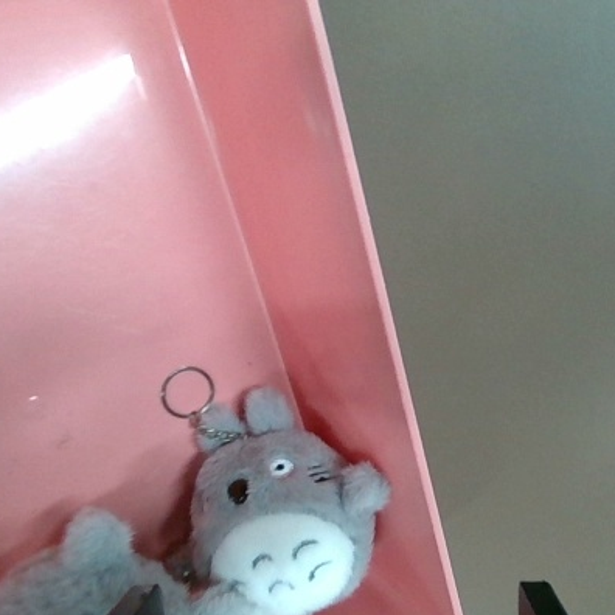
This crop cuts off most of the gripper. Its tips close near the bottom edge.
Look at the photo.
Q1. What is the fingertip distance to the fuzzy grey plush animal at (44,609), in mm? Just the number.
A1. 123

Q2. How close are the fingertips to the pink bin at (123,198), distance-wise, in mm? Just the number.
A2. 181

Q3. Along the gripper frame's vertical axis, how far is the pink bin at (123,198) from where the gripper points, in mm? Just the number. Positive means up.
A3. 122

